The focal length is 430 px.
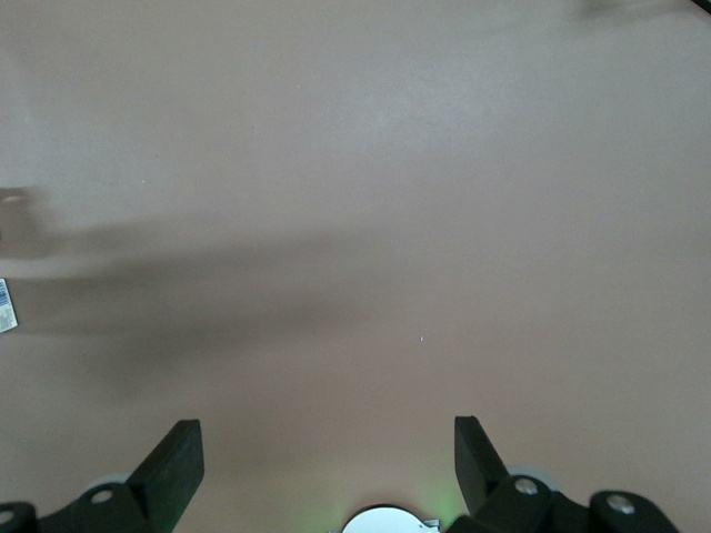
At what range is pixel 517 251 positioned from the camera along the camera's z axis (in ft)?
1.933

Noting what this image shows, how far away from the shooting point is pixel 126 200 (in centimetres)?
57.4

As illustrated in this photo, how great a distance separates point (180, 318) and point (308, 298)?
186mm

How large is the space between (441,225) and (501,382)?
25.4cm

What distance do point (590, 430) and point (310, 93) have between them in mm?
638

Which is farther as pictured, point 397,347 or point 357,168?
point 397,347

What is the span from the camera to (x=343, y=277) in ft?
1.964

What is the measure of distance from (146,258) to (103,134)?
0.552 ft

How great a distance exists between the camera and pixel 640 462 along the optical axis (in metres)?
0.668

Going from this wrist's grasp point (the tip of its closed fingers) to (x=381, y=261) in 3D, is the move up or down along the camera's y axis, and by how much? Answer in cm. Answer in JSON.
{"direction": "up", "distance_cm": 6.9}

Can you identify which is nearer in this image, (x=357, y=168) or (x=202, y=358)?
(x=357, y=168)

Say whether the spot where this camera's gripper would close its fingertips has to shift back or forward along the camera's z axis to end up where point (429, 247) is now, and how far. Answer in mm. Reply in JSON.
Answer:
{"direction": "forward", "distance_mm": 425}

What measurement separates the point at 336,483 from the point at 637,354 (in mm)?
496

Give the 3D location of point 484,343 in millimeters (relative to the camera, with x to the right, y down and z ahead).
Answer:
(183, 109, 622)

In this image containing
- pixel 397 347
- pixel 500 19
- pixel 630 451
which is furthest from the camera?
pixel 630 451

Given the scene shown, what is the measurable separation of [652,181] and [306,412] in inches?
22.93

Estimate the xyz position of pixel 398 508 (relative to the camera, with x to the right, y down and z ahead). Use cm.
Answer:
(6.4, 38.5, 68.6)

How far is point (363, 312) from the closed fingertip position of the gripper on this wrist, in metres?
0.448

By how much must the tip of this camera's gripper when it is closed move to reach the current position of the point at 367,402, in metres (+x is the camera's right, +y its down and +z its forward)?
(0.024, 0.142, 0.480)

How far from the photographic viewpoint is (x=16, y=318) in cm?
61.1

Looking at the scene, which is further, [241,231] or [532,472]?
[532,472]

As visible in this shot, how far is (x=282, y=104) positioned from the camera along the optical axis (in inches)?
21.45

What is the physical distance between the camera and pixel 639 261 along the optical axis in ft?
1.943

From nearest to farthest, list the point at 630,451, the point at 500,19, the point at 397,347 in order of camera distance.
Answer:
the point at 500,19 < the point at 397,347 < the point at 630,451

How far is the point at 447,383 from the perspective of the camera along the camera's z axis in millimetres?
636

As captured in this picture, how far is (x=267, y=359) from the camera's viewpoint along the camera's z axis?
62.8 centimetres

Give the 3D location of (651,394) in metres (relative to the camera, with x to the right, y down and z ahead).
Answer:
(0.442, 0.191, 0.641)
